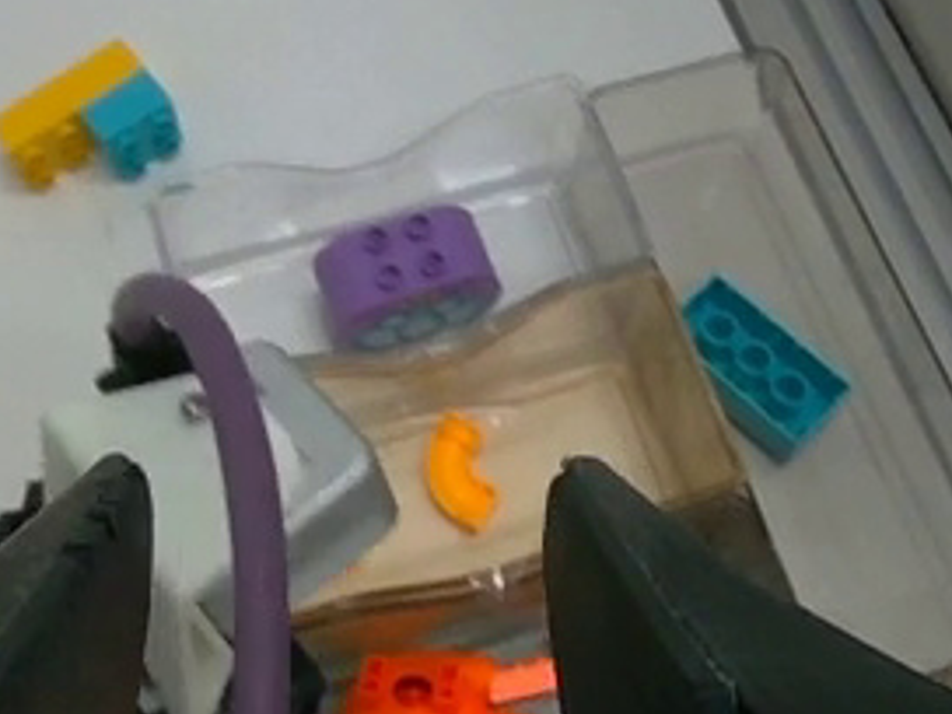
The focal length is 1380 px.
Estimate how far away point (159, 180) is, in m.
0.55
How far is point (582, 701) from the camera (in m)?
0.12
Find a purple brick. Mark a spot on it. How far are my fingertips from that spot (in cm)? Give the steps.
Where the fingertips would meet: pixel (345, 492), depth ≈ 14.9 cm
Purple brick: pixel (404, 281), depth ≈ 48.2 cm
Forward = object depth - fingertip depth = 48.2 - 14.9 = 33.3 cm
Right of the fingertips ≈ 1.6 cm
Down from the fingertips ≈ -2.1 cm
Distance = √(forward² + right² + down²) = √(33.3² + 1.6² + (-2.1)²) = 33.4 cm
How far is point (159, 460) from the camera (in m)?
0.25
